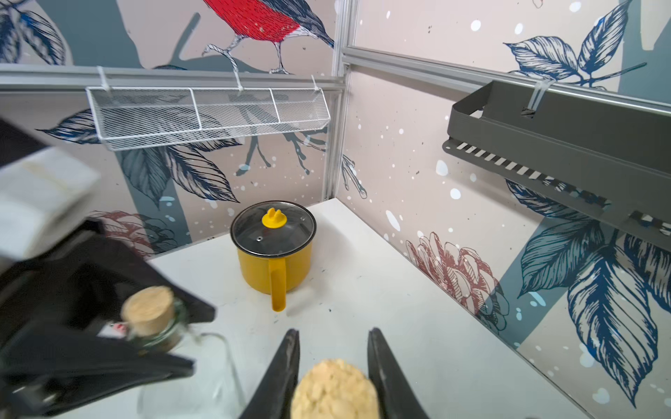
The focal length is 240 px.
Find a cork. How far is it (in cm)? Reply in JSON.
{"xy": [148, 309], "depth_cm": 13.4}
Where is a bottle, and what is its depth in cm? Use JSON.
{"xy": [206, 395], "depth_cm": 36.0}
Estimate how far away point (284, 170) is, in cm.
73.4
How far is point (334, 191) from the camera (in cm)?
86.1
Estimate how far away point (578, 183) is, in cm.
24.1
